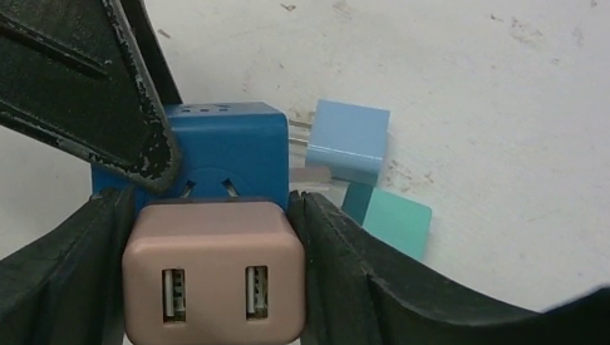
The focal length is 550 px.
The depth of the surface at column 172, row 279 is 11.4 centimeters.
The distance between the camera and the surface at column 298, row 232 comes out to 13.1 centimeters.
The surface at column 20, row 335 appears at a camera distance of 6.2 centimeters.
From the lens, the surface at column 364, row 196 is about 29.8 centimeters away.
